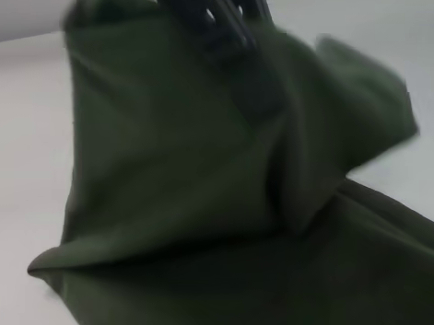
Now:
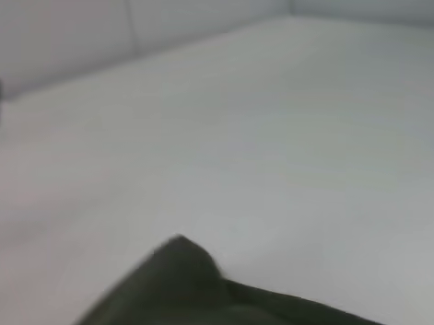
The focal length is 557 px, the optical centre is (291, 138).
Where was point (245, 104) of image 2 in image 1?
[368, 39]
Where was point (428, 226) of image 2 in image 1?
out of view
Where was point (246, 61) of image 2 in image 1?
[378, 0]
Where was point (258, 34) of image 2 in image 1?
out of view
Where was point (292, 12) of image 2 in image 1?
out of view
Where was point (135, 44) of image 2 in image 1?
out of view
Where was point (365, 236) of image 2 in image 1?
out of view
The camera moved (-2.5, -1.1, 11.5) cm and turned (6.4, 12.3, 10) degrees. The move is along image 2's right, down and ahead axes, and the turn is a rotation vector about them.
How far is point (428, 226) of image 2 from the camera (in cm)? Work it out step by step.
Same point in image 1: out of view, so can't triangulate
Estimated depth ≈ 41.2 cm
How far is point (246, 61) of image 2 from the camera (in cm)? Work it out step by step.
Same point in image 1: (378, 0)
Lens distortion: small
Without the rotation = (378, 0) rotated by (-6.4, -12.3, -10) degrees = (238, 63)
Parallax in x = 238 - 246 = -8 px, too small to triangulate
Estimated depth ≈ 89.3 cm
